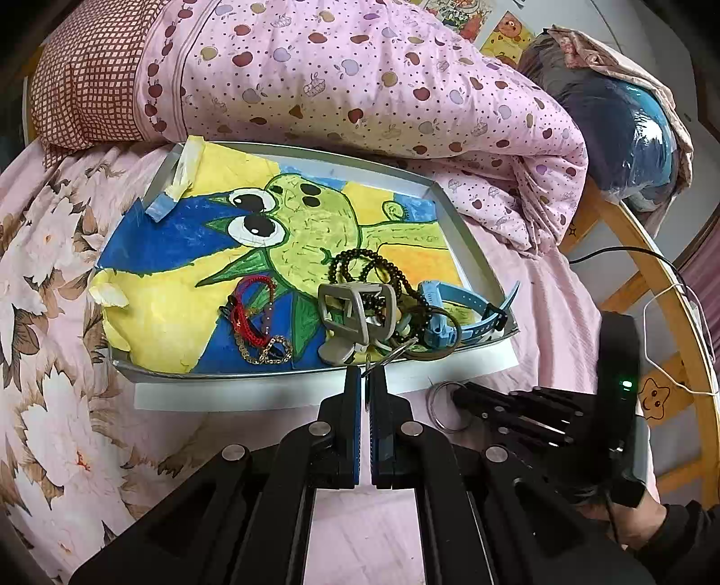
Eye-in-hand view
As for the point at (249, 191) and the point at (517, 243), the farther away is the point at (517, 243).
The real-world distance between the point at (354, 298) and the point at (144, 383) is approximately 14.9 cm.
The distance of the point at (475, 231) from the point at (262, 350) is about 36.4 cm.
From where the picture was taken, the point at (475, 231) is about 40.0 cm away.
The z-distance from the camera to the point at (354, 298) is 15.9 cm.
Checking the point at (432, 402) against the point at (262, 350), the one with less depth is the point at (262, 350).
